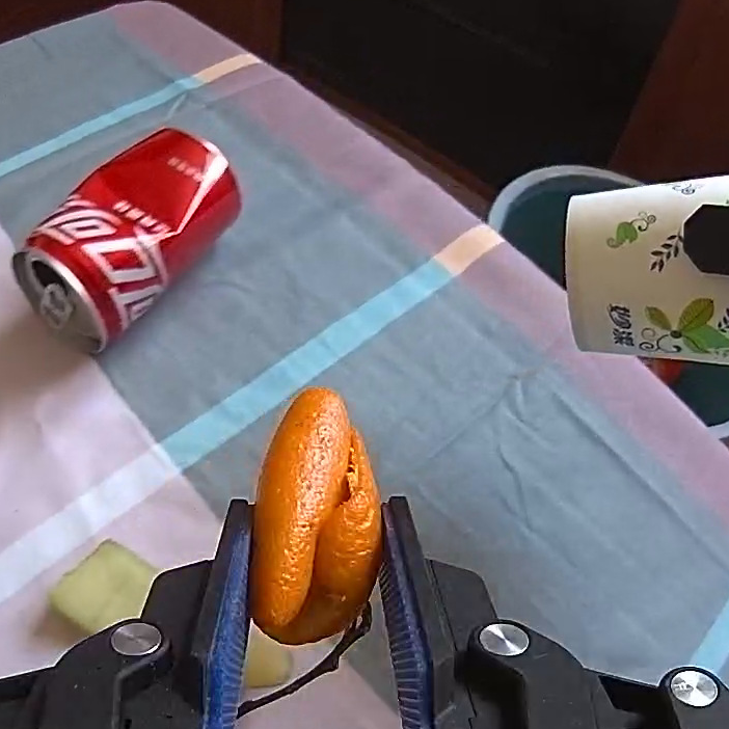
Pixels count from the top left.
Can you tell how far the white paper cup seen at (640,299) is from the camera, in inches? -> Depth: 6.6 in.
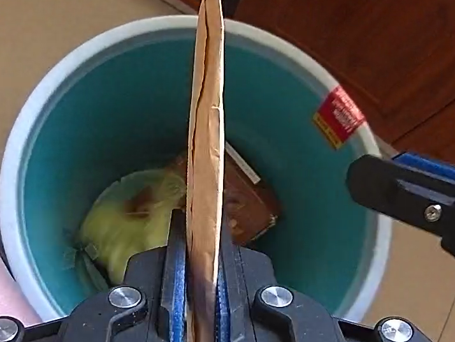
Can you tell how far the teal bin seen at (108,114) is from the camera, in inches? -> Depth: 11.6 in.
